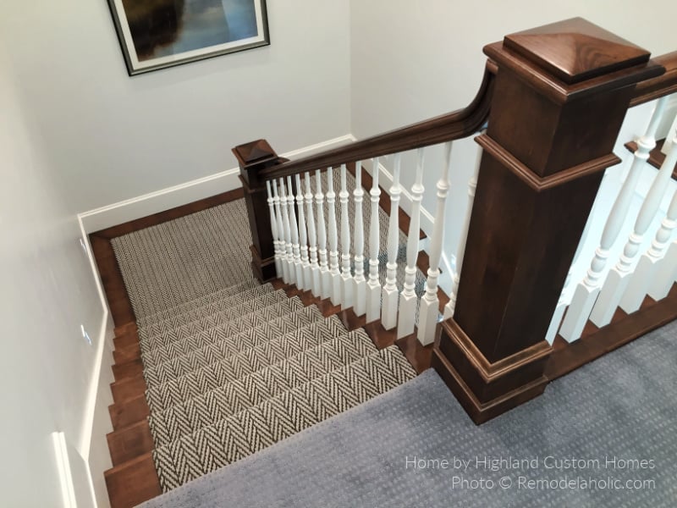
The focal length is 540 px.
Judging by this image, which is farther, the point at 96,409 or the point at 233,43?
the point at 233,43

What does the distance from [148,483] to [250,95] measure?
2.97 m

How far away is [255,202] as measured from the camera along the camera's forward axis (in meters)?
2.78

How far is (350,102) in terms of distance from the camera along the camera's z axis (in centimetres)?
438

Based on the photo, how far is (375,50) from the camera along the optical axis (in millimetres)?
3783

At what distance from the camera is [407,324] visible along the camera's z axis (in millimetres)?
1890

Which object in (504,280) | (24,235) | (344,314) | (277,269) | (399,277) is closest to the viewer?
(504,280)

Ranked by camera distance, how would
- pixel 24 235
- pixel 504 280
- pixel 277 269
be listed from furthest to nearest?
pixel 277 269, pixel 24 235, pixel 504 280

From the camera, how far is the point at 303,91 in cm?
414

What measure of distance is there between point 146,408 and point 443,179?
5.07 feet

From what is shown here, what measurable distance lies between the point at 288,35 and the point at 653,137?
123 inches

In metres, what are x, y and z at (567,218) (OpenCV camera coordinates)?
(0.50, -0.08, 1.17)

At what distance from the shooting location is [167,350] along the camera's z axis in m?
2.58

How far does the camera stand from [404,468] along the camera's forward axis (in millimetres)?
1436

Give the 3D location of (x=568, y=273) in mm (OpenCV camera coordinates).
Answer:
(583, 50, 1371)

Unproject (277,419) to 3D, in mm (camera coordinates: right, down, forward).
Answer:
(-195, 532, 1739)

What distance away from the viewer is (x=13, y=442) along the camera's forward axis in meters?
1.23

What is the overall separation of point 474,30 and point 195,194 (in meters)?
2.42

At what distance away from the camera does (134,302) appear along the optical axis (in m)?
3.62

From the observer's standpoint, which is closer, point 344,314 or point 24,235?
point 24,235

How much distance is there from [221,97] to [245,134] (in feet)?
1.18

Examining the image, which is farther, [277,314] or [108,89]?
[108,89]

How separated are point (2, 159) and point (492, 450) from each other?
1.90 m
